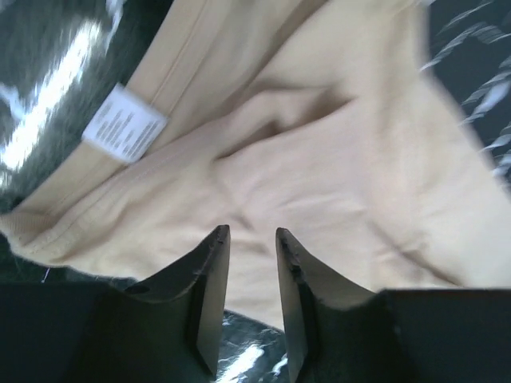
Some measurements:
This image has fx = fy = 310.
Is a leftward sweep from the image centre the one that risks meeting the cloth at <335, 175>?
1) no
2) yes
1

Going by the picture, should the cloth at <335, 175> be shifted left or right to make it more off-centre?
1) left
2) right
2

